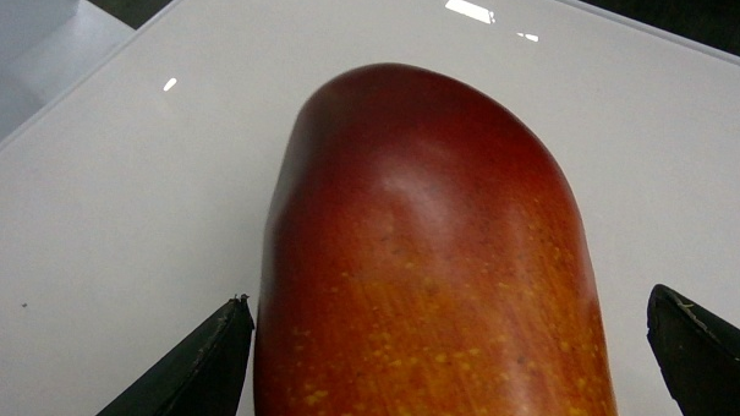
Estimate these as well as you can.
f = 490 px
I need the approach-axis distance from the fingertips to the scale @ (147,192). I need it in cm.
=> About 7.5 cm.
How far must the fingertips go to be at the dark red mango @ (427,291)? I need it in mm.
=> roughly 34 mm
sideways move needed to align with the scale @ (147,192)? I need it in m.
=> Roughly 0.100 m left for the scale @ (147,192).
